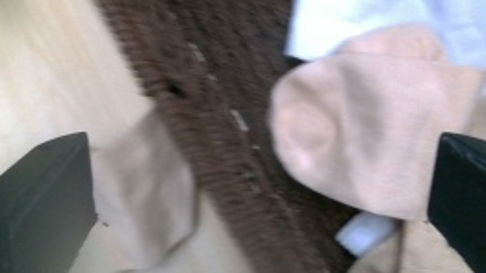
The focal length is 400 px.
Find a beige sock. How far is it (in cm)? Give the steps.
Location: (368, 103)
Edges: (330, 195), (408, 24)
Apparent size = √((408 − 330)² + (195 − 24)²) = 188 px
Real size ≈ 9.9 cm
Depth = focal length × real size / apparent size = 400 × 9.9 / 188 = 21.1 cm
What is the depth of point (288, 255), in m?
0.177
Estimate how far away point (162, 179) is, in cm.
24.9
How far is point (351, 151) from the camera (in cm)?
21.0
